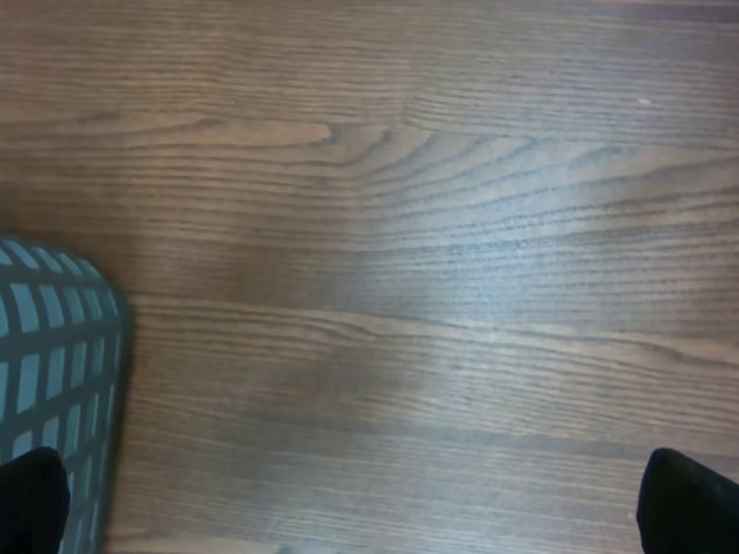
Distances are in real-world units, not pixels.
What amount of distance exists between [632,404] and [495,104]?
0.213 m

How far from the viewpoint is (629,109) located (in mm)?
356

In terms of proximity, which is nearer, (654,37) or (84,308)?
(84,308)

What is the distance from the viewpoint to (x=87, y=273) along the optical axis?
310 mm

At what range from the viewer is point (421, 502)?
360 mm

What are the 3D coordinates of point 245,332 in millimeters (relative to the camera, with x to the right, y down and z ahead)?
(-84, 37, 363)

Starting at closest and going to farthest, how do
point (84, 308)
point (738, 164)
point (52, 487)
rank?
point (52, 487)
point (84, 308)
point (738, 164)

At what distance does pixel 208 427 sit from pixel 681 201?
0.343 meters

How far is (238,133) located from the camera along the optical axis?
0.362 metres

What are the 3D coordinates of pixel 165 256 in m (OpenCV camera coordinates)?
(-0.139, -0.014, 0.364)

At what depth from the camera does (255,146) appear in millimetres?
362

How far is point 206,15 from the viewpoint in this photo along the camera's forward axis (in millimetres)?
363

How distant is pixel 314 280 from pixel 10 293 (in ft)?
0.597

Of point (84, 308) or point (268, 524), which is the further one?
point (268, 524)

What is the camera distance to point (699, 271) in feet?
1.163

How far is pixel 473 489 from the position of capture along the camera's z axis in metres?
0.359

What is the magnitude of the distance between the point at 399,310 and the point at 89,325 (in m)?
0.186

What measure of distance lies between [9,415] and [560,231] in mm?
318

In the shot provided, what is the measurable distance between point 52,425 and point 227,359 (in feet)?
0.409

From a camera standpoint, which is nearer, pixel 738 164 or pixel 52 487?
pixel 52 487

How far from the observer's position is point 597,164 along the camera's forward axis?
0.356 m

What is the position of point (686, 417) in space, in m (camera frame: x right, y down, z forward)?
(0.203, 0.091, 0.355)

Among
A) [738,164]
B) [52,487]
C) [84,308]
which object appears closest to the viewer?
[52,487]
